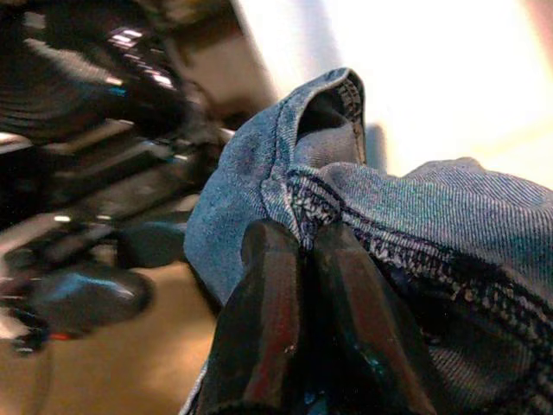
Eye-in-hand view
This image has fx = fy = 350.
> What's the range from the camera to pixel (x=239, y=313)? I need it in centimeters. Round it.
~6 cm.
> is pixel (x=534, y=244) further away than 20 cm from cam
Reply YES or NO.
NO.
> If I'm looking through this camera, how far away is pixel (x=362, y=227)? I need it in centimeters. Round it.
~10 cm.
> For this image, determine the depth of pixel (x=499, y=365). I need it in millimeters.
~77 mm.
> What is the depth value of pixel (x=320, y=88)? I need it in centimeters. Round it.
~14 cm.
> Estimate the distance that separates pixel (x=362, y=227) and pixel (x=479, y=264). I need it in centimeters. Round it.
~3 cm.
